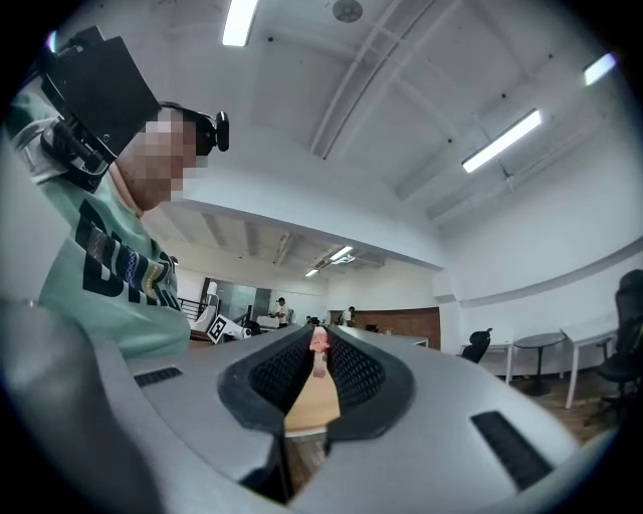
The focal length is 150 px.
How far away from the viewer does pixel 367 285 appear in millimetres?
4975

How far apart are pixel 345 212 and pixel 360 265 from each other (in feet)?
12.879

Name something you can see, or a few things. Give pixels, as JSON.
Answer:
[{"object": "small pink shrimp", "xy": [319, 348]}]

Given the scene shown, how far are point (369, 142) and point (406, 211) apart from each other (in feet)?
4.449

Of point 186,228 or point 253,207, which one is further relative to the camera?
point 186,228

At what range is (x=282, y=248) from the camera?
16.789 ft

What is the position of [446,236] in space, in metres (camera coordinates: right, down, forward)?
(2.618, -0.349, 2.689)

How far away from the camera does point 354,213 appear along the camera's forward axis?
195.1 centimetres

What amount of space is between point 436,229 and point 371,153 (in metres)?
2.139

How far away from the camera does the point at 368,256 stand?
4666mm

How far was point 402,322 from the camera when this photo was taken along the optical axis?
135.06 inches

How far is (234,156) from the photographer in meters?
1.550

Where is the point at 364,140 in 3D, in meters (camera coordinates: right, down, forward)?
(0.589, -1.625, 1.846)

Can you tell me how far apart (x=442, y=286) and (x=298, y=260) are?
527.4 cm

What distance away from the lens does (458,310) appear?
215.9 cm

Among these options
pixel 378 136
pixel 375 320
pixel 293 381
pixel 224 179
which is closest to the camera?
pixel 293 381

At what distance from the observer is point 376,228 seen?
202.5 centimetres

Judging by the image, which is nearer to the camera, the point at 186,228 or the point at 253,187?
the point at 253,187
